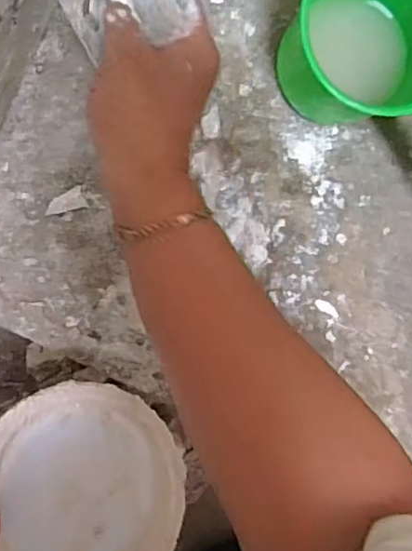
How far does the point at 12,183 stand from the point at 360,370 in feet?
1.312

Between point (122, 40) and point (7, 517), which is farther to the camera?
point (7, 517)

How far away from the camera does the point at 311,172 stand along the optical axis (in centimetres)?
58.0

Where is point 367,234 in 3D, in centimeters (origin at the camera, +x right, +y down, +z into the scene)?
(16.3, -4.2, 59.4)

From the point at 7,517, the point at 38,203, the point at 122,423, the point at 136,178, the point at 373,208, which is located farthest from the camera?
the point at 373,208

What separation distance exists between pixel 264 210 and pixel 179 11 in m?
0.299

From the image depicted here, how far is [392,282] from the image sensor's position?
0.604 metres

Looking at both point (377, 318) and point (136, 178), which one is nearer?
point (136, 178)

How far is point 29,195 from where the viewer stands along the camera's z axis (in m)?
0.529

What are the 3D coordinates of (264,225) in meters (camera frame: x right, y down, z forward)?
(0.057, -0.050, 0.576)

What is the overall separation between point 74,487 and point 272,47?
44.3 centimetres

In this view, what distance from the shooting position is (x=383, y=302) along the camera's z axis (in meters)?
0.605

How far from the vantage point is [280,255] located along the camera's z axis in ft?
1.901

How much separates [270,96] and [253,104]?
0.058 feet

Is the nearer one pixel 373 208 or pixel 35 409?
pixel 35 409

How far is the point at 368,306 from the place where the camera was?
60.1 centimetres

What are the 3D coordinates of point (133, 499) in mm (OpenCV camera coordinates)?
(-62, 189, 468)

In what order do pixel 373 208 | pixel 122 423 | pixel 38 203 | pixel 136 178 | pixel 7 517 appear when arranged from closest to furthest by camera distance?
pixel 136 178
pixel 7 517
pixel 122 423
pixel 38 203
pixel 373 208

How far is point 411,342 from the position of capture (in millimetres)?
615

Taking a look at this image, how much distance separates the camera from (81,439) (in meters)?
0.464

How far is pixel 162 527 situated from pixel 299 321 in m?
0.243

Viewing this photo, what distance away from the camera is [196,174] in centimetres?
56.2

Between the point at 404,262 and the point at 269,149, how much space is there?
18.1 cm
